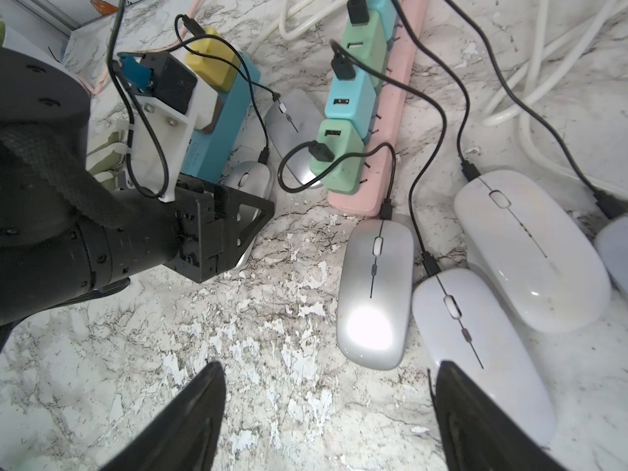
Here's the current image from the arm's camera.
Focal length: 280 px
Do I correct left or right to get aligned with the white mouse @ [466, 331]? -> right
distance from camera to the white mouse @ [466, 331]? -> 0.186 metres
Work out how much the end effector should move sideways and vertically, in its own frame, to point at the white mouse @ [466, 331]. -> 0.096 metres right / 0.057 metres down
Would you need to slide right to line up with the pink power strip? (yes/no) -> yes
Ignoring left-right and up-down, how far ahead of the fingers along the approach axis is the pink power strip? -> 0.149 metres
